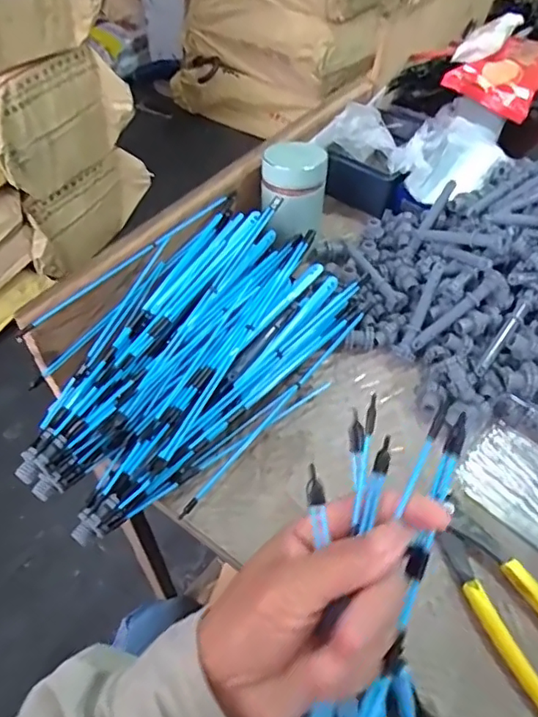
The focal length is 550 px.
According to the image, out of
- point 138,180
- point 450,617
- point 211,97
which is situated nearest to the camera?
point 450,617

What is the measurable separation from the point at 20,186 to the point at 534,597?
1.411 meters

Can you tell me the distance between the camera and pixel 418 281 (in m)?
0.534

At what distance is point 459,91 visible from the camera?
0.707 metres

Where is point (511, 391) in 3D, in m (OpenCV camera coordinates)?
(0.196, 0.026, 0.458)

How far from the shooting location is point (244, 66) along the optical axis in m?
2.201

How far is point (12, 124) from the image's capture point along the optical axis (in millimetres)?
1270

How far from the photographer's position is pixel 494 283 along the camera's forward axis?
49.3 centimetres

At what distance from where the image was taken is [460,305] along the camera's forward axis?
0.495 meters

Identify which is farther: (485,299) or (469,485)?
(485,299)

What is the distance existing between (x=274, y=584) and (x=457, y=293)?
1.132ft

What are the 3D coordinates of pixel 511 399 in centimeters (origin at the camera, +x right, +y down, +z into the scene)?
(19.8, 3.3, 46.3)

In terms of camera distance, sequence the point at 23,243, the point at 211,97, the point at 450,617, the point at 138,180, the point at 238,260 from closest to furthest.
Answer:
the point at 450,617, the point at 238,260, the point at 23,243, the point at 138,180, the point at 211,97

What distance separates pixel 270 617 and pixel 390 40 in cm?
66.0

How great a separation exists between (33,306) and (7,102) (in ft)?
3.526

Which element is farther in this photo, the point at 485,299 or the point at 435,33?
the point at 435,33

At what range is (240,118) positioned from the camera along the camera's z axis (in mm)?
2379

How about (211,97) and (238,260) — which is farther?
(211,97)

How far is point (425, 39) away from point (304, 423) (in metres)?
0.573

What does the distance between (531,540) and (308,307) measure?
0.246 metres

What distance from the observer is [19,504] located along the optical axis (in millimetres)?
1178

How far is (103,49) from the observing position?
2.470 metres

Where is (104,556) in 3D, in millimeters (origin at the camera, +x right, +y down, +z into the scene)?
(-346, 414, 1146)
